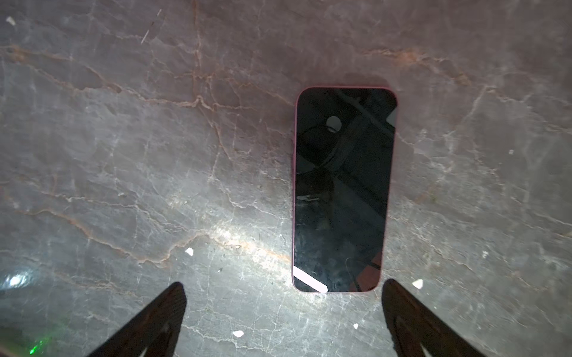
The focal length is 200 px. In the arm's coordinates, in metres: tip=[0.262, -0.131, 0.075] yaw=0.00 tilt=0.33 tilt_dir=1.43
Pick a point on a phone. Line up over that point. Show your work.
Phone: at (344, 117)
Spot straight below the gripper: (280, 232)
Offset right in the image ≈ 0.044 m
Offset up in the image ≈ 0.082 m
Image right, in the arm's axes = (cos(yaw), sin(yaw)) = (cos(0.00), sin(0.00)) = (1.000, 0.000)
Image up, in the arm's axes = (-sin(yaw), cos(yaw)) = (0.000, 1.000)
Move = offset right × image right + offset up × image up = 0.044 × (1.000, 0.000) + 0.082 × (0.000, 1.000) = (0.044, 0.082) m
Target = tip + move = (0.262, -0.131) + (0.044, 0.082) = (0.306, -0.049) m
Length of the move = √(0.044² + 0.082²) = 0.093 m
Lined up already (within 0.02 m)? 0.093 ≥ 0.02, so no
